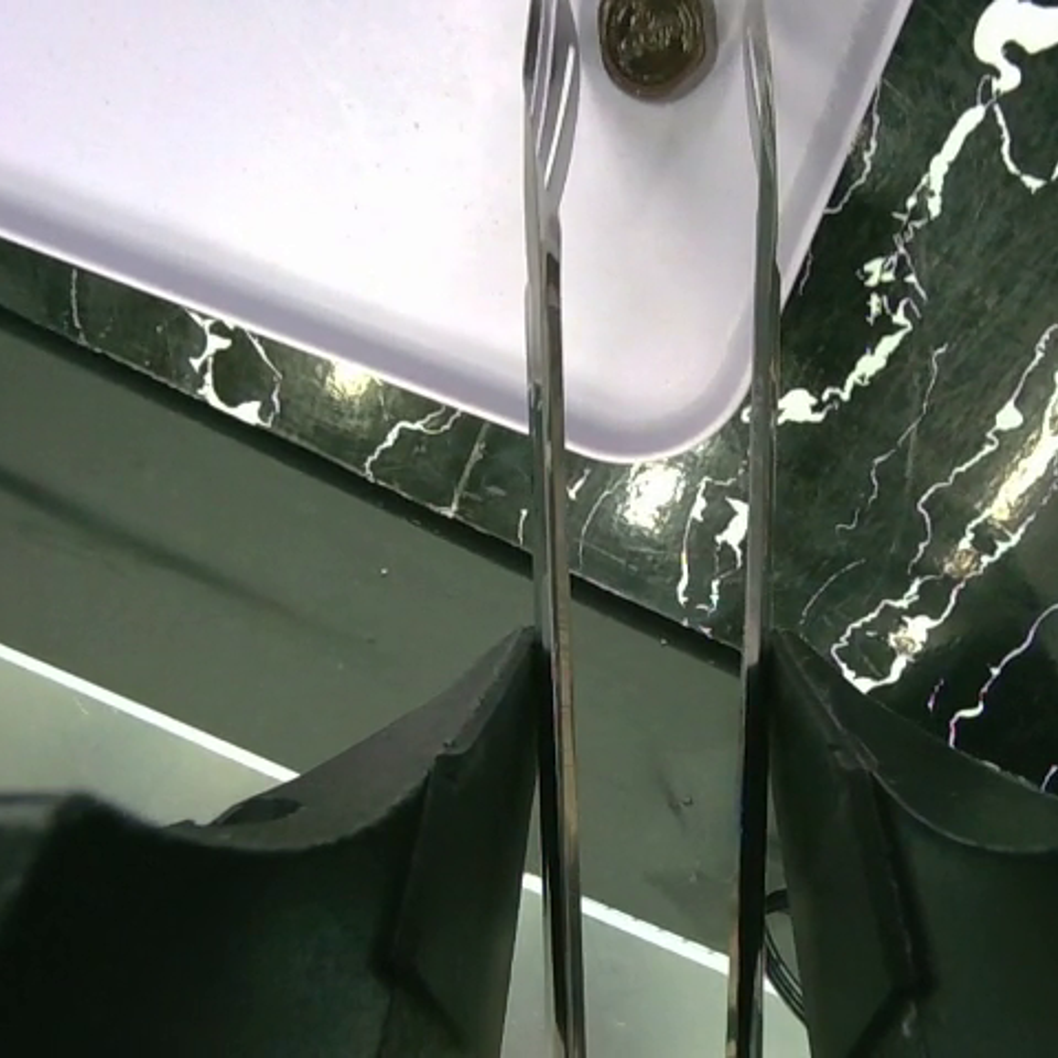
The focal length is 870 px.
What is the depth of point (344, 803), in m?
0.08
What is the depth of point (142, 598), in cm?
29.1
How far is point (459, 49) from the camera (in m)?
0.21
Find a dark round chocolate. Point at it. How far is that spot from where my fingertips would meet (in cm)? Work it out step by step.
Where the fingertips would meet: pixel (650, 651), depth ≈ 14.9 cm
Dark round chocolate: pixel (655, 42), depth ≈ 19.4 cm
Ahead = object depth - fingertip depth = 19.4 - 14.9 = 4.5 cm
Right of the fingertips ≈ 0.1 cm
Down from the fingertips ≈ -13.2 cm
Total distance = sqrt(ahead^2 + right^2 + down^2) = sqrt(4.5^2 + 0.1^2 + (-13.2)^2) = 13.9 cm
